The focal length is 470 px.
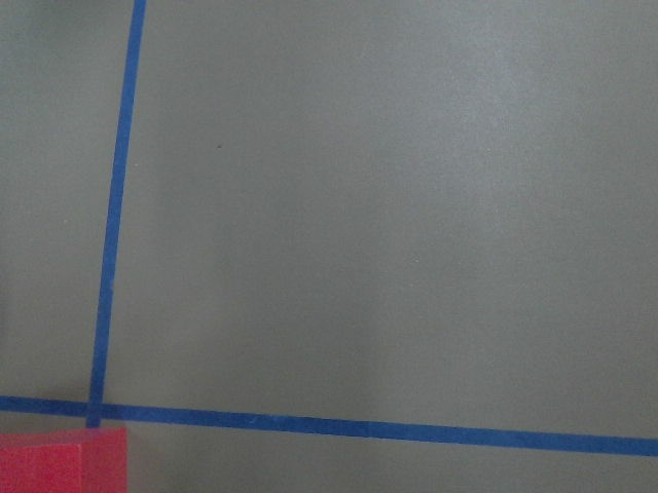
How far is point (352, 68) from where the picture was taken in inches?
13.38

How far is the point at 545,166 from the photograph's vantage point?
0.313 meters

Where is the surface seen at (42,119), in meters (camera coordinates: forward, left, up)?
(0.361, 0.219, 0.096)

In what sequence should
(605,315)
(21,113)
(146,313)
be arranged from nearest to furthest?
1. (605,315)
2. (146,313)
3. (21,113)

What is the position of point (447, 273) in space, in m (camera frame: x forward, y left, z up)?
(0.309, -0.077, -0.019)

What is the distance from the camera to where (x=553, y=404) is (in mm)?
290

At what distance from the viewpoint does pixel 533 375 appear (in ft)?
0.964

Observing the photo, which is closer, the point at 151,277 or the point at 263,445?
the point at 263,445

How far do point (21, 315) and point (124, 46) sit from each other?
21.4cm

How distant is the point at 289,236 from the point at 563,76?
216mm

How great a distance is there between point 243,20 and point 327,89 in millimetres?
87

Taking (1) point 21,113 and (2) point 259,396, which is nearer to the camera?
(2) point 259,396

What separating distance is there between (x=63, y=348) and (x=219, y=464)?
0.136 meters

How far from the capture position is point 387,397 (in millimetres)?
301

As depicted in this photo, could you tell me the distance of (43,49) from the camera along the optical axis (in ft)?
1.218

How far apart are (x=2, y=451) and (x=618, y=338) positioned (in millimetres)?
371

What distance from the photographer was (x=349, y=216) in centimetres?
32.3

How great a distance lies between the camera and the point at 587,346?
0.293m

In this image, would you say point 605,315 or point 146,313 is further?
point 146,313

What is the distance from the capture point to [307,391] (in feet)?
1.009

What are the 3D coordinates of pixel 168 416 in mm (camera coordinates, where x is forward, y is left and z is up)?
(315, 107, -114)

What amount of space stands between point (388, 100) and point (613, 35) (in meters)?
0.159

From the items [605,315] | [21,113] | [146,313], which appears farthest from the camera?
[21,113]
